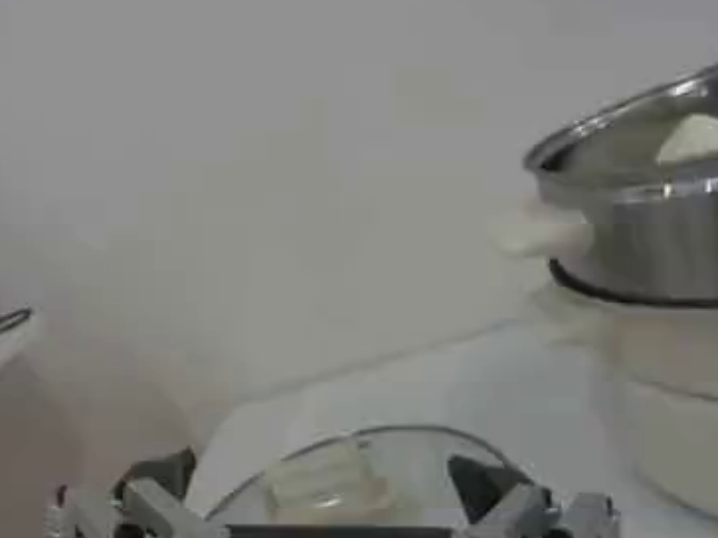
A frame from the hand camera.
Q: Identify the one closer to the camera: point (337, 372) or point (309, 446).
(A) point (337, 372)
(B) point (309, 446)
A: B
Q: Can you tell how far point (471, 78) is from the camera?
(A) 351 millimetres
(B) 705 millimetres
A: B
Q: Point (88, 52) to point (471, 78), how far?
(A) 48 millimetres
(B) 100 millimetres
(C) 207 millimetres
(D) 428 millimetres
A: D
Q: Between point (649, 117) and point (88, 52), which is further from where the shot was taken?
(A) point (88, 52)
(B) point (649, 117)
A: A
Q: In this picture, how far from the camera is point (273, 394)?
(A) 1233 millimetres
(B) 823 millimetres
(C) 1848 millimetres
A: B
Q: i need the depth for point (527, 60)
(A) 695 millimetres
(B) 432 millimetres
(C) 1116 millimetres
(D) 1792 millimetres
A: A
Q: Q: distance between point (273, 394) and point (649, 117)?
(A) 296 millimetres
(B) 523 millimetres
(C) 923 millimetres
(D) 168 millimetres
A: B
